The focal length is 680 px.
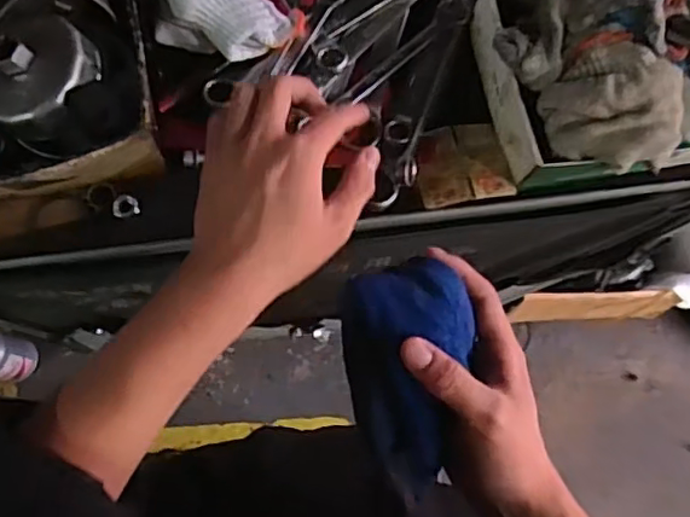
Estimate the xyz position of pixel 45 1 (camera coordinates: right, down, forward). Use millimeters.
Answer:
(-199, -171, 433)

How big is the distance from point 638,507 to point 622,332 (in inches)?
13.69

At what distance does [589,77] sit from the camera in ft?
1.491

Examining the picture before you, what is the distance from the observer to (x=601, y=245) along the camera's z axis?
1.954ft

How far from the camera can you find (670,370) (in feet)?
5.000

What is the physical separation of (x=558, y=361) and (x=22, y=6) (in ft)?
4.261

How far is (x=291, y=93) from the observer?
1.350 feet

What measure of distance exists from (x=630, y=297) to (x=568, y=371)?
0.841ft

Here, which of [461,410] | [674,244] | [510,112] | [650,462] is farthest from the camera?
[650,462]

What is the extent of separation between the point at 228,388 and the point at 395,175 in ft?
3.223

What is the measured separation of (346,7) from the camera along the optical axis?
51.2 centimetres

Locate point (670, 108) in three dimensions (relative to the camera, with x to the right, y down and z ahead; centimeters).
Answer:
(19.9, -9.4, 45.2)

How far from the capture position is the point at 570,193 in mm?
511

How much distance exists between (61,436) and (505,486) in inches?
9.54

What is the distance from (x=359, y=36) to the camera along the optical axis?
0.512 meters

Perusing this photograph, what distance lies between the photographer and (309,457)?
0.515m

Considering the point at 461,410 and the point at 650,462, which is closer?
the point at 461,410

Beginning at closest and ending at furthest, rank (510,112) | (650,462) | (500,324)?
1. (500,324)
2. (510,112)
3. (650,462)

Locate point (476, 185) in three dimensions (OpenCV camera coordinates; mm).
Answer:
(91, -52, 499)

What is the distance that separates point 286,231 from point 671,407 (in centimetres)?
137.7

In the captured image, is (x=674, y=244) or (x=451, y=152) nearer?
(x=451, y=152)

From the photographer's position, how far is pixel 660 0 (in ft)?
1.502
